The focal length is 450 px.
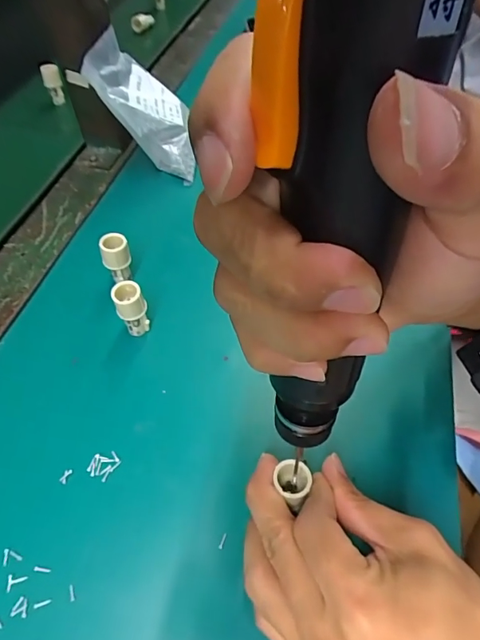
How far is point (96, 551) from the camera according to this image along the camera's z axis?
237 millimetres

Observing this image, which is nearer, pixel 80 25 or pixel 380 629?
pixel 380 629

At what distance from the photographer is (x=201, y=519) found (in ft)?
0.822

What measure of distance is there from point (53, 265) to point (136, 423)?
0.520ft

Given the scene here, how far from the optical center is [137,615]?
0.220 m

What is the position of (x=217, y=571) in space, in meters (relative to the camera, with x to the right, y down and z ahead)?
(-0.012, 0.131, 0.237)

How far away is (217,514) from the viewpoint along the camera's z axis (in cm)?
25.3

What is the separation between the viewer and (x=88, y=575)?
22.9 cm

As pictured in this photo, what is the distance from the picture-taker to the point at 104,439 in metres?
0.273

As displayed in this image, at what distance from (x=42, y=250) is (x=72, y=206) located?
60 millimetres

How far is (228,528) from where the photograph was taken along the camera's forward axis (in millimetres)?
250

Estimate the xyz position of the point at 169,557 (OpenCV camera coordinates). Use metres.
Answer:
(-0.037, 0.124, 0.238)

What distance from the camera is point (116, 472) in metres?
0.262

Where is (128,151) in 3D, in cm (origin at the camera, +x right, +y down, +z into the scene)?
(-10.9, -16.6, 44.7)

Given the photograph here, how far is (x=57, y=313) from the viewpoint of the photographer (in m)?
0.334

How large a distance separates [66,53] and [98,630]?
0.417 m

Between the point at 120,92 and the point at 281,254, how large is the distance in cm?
35.9

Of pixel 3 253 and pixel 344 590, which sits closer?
pixel 344 590

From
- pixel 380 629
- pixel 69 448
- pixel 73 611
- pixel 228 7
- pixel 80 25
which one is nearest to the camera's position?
pixel 380 629

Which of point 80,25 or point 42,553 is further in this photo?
point 80,25

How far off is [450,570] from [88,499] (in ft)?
0.598

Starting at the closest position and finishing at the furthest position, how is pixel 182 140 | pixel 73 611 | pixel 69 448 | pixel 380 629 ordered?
1. pixel 380 629
2. pixel 73 611
3. pixel 69 448
4. pixel 182 140

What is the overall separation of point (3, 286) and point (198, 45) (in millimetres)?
450
